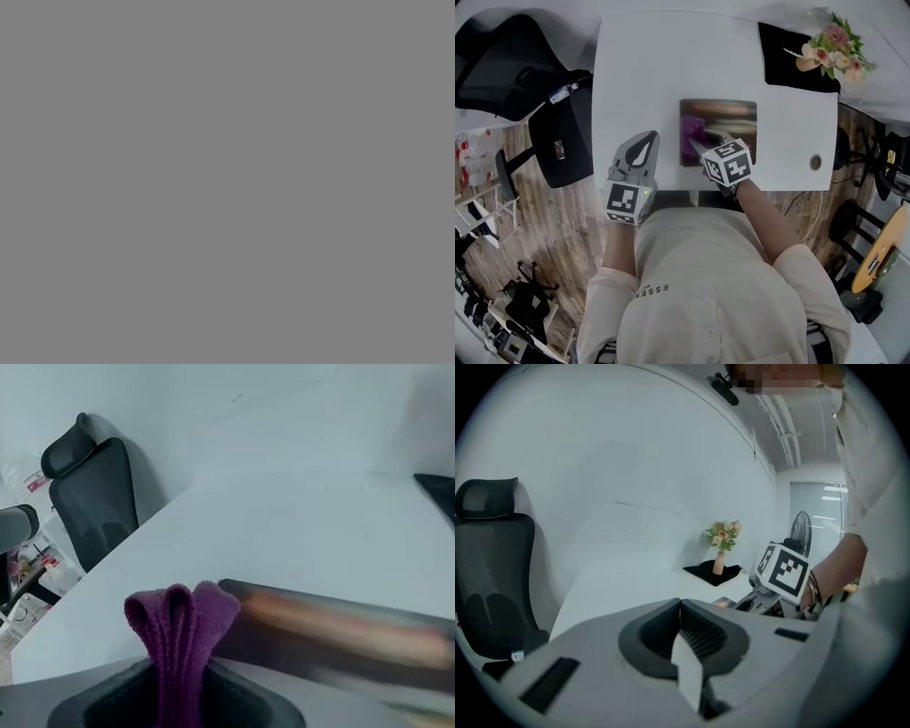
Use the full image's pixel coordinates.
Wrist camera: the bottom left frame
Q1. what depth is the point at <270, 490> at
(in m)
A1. 0.37 metres

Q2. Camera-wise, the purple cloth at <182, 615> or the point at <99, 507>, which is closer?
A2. The purple cloth at <182, 615>

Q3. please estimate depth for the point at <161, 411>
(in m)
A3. 0.42 metres

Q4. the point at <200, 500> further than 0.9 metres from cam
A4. No

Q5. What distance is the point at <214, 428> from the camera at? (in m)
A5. 0.41 metres

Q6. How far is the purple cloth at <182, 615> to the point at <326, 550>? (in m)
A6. 0.18 metres

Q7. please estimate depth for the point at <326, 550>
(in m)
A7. 0.21 metres

